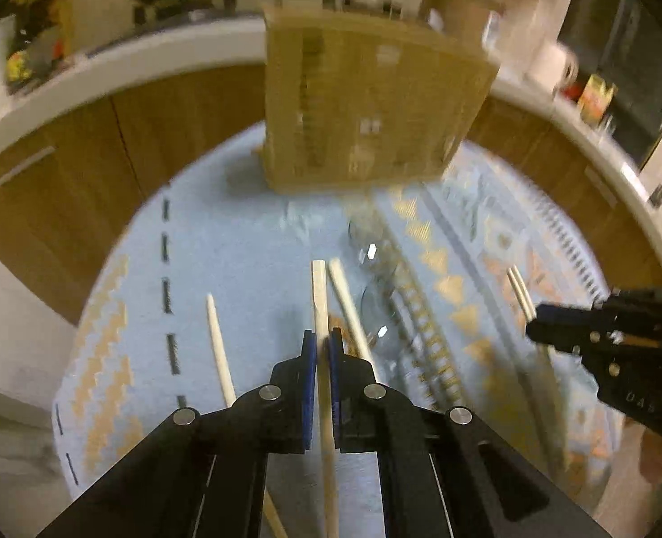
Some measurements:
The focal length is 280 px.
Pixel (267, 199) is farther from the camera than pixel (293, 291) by 1.5 inches.
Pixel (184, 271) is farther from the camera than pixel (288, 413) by 4.0 inches.
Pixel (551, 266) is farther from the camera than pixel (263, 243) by 1.6 inches.
